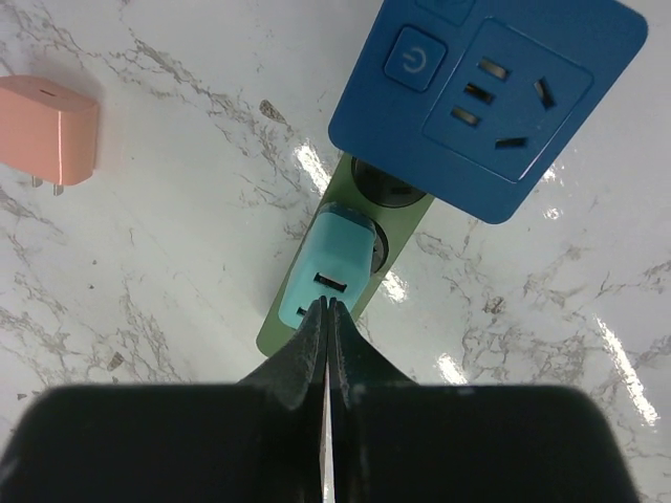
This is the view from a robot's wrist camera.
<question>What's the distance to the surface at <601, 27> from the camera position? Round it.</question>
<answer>0.09 meters</answer>
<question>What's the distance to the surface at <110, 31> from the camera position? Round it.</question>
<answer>0.20 meters</answer>
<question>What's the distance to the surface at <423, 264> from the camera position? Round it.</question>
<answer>0.23 meters</answer>
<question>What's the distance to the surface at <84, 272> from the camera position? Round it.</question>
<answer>0.28 meters</answer>
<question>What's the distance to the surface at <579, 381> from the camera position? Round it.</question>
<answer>0.25 meters</answer>
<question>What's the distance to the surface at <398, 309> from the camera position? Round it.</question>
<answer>0.25 meters</answer>
